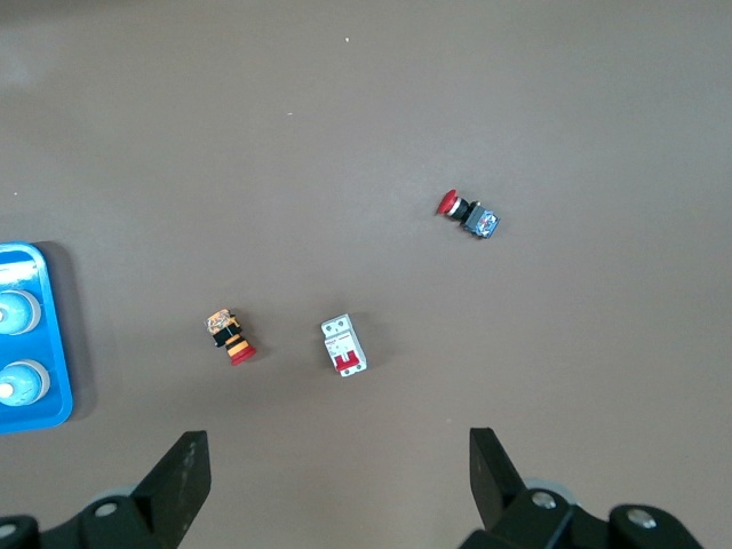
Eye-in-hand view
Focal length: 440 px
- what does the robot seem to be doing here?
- probably picking up small electrical parts
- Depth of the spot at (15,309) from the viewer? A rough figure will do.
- approx. 0.60 m
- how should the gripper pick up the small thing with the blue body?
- gently, by the sides of its body
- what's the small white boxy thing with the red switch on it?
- a circuit breaker
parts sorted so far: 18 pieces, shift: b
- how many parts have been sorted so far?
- 18 pieces have been sorted so far.
